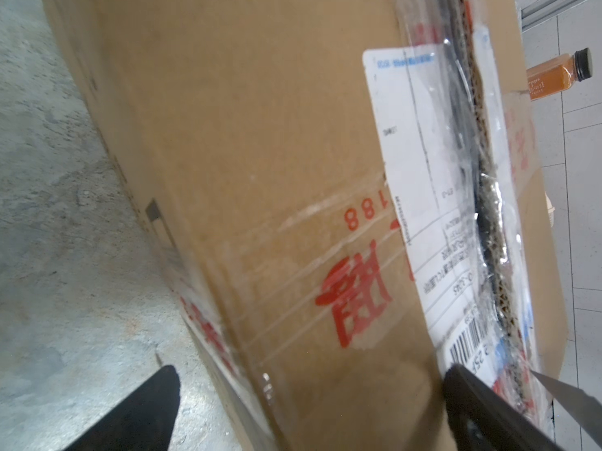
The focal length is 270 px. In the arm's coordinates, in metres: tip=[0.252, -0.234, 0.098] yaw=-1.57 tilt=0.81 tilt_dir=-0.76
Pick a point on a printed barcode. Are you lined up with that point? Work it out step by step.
Printed barcode: pixel (471, 336)
Where the gripper would land if lowered straight down: (307, 381)
Error right in the image ≈ 0.055 m
Error up in the image ≈ 0.011 m
Image right, in the arm's axes = (cos(yaw), sin(yaw)) = (cos(-1.57), sin(-1.57)) = (0.001, -1.000)
Image up, in the arm's axes = (-sin(yaw), cos(yaw)) = (1.000, 0.001)
Move = error right × image right + error up × image up = 0.055 × (0.001, -1.000) + 0.011 × (1.000, 0.001) = (0.011, -0.055) m
Goal = tip + move = (0.252, -0.234) + (0.011, -0.055) = (0.263, -0.289) m
Length of the move = √(0.011² + (-0.055)²) = 0.056 m
Lined up (within 0.02 m)? 0.056 ≥ 0.02, so no
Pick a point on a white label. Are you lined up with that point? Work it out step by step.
White label: pixel (409, 93)
Where the gripper would land if lowered straight down: (307, 381)
Error right in the image ≈ 0.018 m
Error up in the image ≈ 0.089 m
Image right, in the arm's axes = (cos(yaw), sin(yaw)) = (cos(-1.57), sin(-1.57)) = (0.001, -1.000)
Image up, in the arm's axes = (-sin(yaw), cos(yaw)) = (1.000, 0.001)
Move = error right × image right + error up × image up = 0.018 × (0.001, -1.000) + 0.089 × (1.000, 0.001) = (0.089, -0.018) m
Goal = tip + move = (0.252, -0.234) + (0.089, -0.018) = (0.341, -0.252) m
Length of the move = √(0.089² + (-0.018)²) = 0.091 m
Lined up (within 0.02 m)? 0.091 ≥ 0.02, so no
